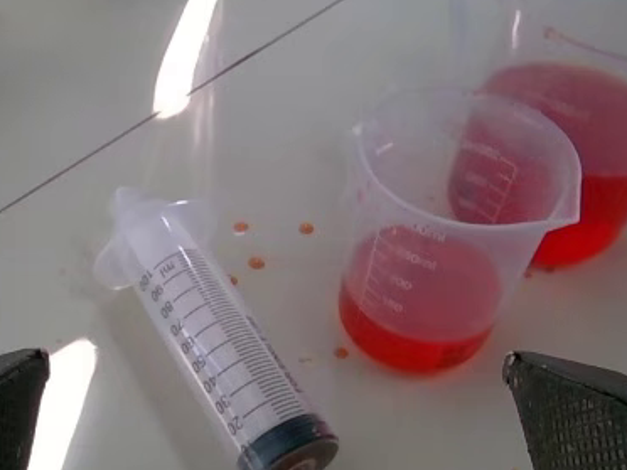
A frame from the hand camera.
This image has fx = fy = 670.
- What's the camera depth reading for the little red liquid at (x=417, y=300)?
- 25 cm
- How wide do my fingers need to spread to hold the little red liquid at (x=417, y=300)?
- 6 cm
